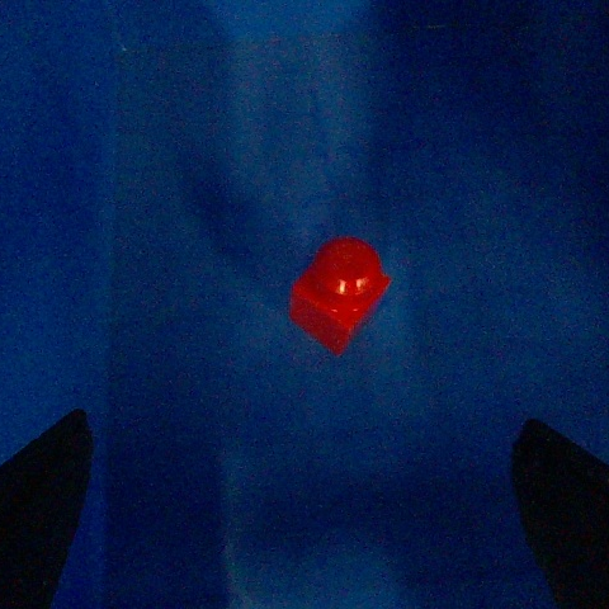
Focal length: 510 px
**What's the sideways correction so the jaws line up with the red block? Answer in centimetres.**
2.3 right

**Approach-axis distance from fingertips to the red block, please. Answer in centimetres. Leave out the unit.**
11.5

